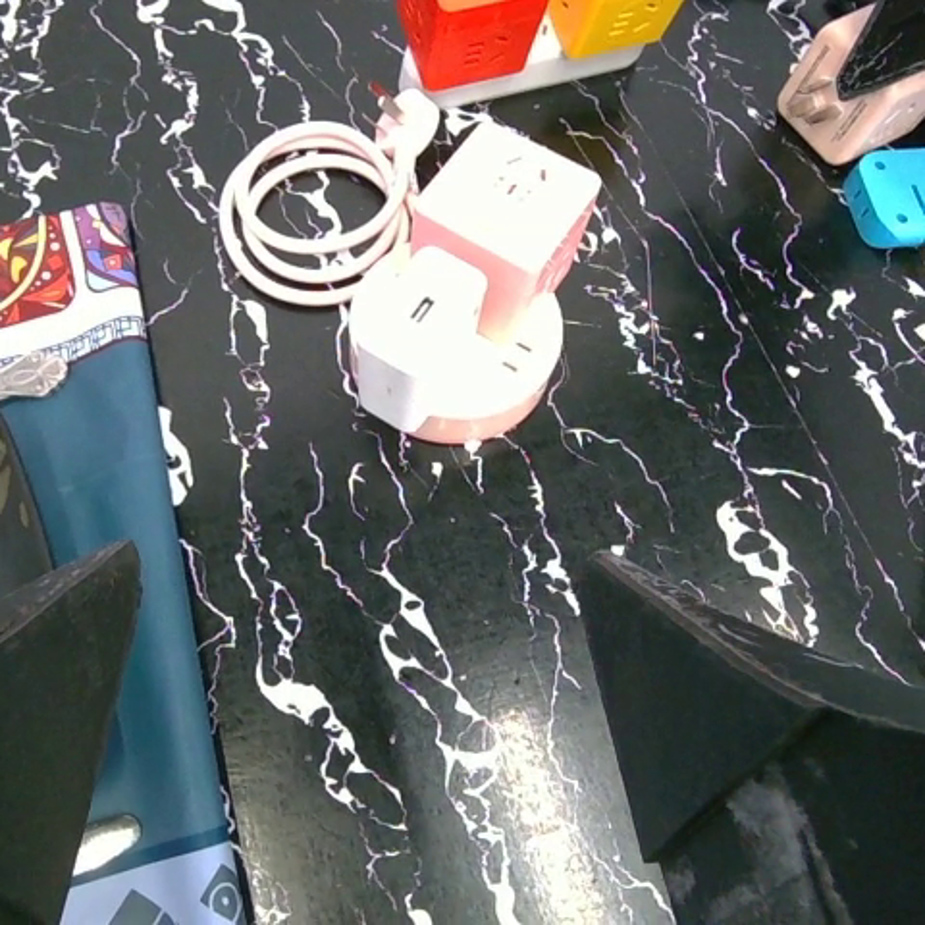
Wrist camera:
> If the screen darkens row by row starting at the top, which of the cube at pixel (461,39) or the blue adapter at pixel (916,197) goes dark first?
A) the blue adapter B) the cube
B)
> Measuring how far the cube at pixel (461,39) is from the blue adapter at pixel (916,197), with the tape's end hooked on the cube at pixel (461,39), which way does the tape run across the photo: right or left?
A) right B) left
A)
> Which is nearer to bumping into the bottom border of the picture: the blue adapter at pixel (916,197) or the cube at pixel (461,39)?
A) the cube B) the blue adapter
B)
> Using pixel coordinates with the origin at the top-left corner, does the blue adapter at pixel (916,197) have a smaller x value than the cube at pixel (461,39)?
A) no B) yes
A)
